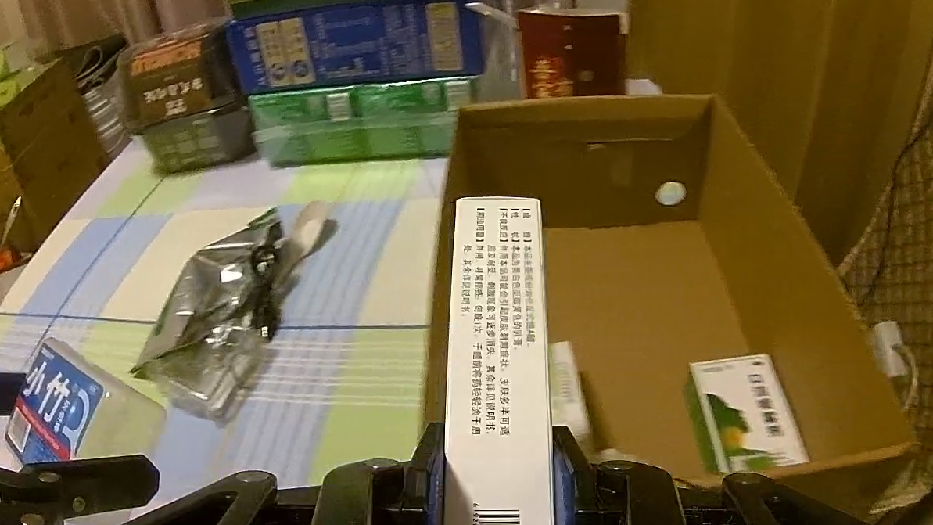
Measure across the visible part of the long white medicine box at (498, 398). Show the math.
True span ≈ 2.4 cm
Edges: (444, 400), (551, 398)
Apparent span = √((551 - 444)² + (400 - 398)²) = 107 px
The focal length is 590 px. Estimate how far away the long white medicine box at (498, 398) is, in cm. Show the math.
Distance from the camera = focal length · true span / apparent span = 590 · 2.4 / 107 = 13.2 cm
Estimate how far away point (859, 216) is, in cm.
87.8
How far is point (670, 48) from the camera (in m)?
0.71
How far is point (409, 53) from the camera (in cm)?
55.1
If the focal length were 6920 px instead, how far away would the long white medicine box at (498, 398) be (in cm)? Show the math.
Distance from the camera = focal length · true span / apparent span = 6920 · 2.4 / 107 = 155.2 cm
